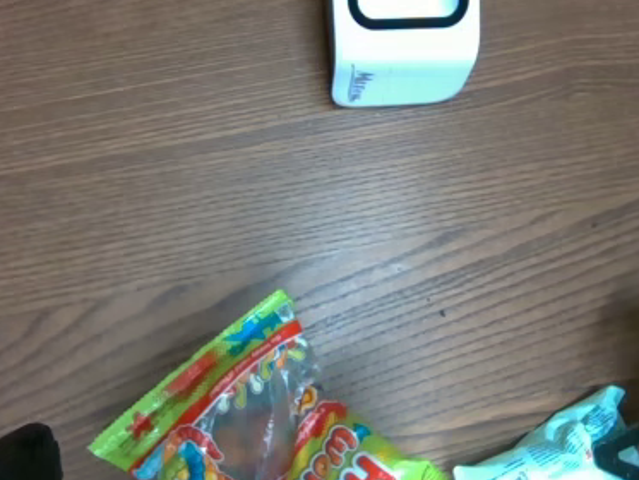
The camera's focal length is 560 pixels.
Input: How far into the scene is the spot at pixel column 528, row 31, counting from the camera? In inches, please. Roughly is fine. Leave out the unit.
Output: 16
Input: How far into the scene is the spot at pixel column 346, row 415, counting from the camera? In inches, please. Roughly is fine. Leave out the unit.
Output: 12
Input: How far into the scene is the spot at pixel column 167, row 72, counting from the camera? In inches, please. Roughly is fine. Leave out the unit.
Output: 15
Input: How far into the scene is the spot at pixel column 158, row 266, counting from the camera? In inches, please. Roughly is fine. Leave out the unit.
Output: 14
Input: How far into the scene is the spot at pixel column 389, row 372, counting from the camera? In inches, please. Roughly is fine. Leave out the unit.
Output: 14
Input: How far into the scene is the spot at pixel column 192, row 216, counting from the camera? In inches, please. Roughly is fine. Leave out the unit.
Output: 14
